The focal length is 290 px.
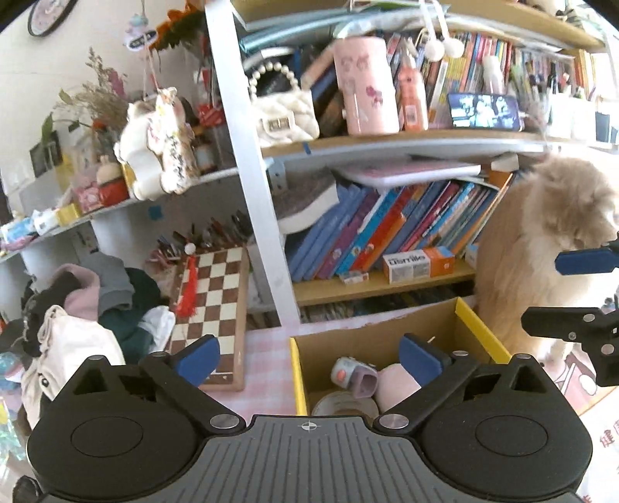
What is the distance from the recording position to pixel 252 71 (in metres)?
0.382

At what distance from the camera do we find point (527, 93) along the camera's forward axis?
38.2cm

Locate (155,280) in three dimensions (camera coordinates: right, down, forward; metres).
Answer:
(-0.370, 0.033, 0.621)

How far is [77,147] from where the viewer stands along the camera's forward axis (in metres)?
0.620

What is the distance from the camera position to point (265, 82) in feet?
1.357

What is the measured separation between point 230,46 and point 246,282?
41.7 centimetres

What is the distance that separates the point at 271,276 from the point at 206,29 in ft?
1.786

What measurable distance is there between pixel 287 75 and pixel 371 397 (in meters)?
0.490

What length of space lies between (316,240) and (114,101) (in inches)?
22.31

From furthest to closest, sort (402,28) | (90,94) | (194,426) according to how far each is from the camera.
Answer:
(90,94) > (402,28) > (194,426)

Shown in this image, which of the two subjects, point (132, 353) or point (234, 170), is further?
point (234, 170)

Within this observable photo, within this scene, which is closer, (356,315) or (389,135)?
(389,135)

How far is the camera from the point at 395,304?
646mm

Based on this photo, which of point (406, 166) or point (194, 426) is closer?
point (194, 426)

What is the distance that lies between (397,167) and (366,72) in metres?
0.187

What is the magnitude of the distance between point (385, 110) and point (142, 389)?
45.1cm

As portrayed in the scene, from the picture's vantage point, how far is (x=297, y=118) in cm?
41.2

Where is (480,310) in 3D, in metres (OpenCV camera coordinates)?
(0.258, 0.066, 0.382)

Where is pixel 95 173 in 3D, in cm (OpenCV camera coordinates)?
(-47.9, -20.7, 48.7)

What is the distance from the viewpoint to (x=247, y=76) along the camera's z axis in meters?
0.390

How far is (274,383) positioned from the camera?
17.06 inches

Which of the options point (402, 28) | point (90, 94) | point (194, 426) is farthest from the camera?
point (90, 94)

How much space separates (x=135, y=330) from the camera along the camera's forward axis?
1.446 ft
